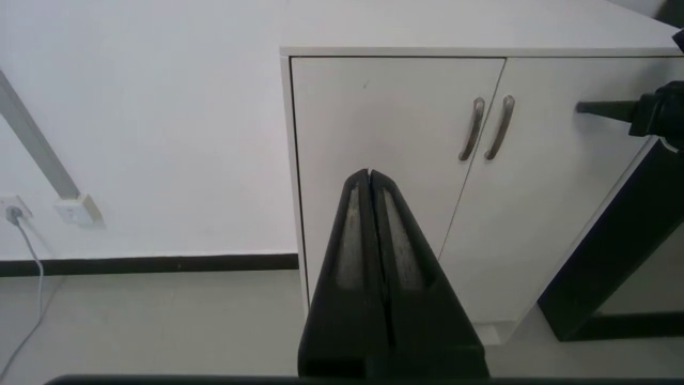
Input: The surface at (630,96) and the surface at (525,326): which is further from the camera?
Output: The surface at (525,326) lies farther out.
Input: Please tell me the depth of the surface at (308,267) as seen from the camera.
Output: 0.572 metres.
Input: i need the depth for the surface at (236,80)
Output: The camera is 0.622 metres from the surface at (236,80).
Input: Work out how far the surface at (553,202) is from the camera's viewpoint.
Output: 0.513 metres, roughly.
